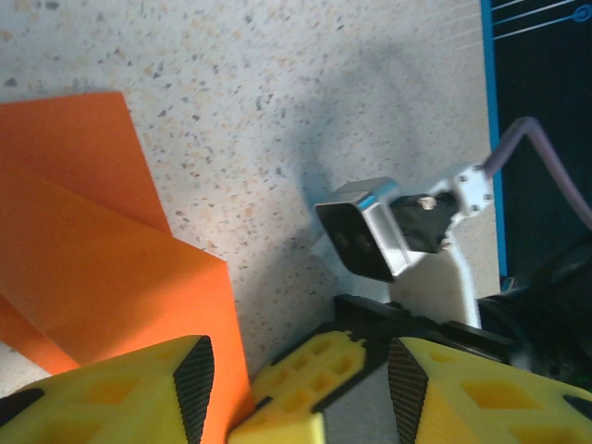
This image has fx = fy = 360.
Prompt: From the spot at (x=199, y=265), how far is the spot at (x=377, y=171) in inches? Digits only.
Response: 6.5

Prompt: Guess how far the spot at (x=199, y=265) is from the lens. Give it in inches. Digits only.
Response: 4.5

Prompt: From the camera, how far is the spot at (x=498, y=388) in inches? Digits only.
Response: 2.7

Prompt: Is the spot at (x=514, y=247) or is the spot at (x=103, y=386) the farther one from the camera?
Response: spot at (x=514, y=247)

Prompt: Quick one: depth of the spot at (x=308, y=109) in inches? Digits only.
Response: 7.4

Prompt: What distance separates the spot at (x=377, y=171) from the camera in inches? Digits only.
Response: 9.7

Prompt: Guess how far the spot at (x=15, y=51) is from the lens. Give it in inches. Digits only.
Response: 3.8

